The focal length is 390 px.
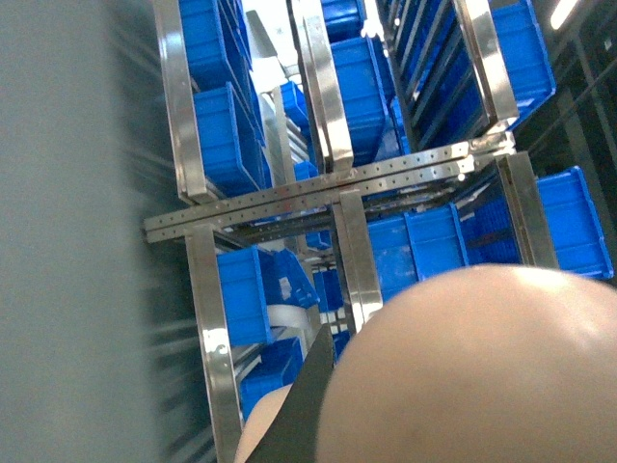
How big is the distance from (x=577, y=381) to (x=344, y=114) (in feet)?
4.682

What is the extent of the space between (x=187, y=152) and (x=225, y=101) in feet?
0.687

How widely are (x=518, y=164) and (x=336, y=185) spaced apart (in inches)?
25.06

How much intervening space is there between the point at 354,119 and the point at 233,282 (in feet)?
2.434

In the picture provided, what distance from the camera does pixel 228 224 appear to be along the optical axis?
1.443m

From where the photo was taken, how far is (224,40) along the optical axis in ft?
4.220

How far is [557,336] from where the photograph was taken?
0.186ft

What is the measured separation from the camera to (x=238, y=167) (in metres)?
1.181

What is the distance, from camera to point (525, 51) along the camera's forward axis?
140.1cm

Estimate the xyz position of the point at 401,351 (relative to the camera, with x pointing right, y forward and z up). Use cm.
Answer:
(1.4, 6.3, -1.8)

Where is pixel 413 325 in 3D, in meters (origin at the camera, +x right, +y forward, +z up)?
(0.016, 0.065, -0.014)

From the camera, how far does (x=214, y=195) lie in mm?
1394

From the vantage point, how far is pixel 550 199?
1.327 meters

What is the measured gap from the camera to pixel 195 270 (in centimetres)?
136.6

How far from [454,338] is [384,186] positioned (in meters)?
1.389

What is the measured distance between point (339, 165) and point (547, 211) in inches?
28.90

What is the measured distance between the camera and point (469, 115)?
1.541 metres

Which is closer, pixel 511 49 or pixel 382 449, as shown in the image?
pixel 382 449

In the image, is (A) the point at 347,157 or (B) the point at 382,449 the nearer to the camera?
(B) the point at 382,449

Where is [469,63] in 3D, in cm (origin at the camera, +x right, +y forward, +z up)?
(58.8, 150.6, 69.8)

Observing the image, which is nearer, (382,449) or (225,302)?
(382,449)
